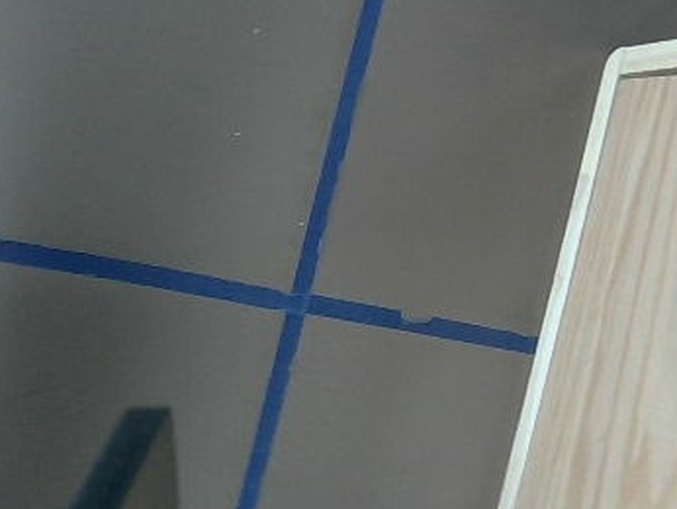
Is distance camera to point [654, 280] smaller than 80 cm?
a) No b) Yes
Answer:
b) Yes
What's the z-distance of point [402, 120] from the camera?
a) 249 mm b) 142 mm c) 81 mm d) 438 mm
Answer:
d) 438 mm
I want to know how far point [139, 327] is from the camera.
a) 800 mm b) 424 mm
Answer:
b) 424 mm
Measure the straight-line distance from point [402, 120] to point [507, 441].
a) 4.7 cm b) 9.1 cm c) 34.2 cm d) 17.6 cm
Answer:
d) 17.6 cm
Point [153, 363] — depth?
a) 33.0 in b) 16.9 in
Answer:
b) 16.9 in
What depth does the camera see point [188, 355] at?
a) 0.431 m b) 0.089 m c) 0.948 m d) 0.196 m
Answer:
a) 0.431 m
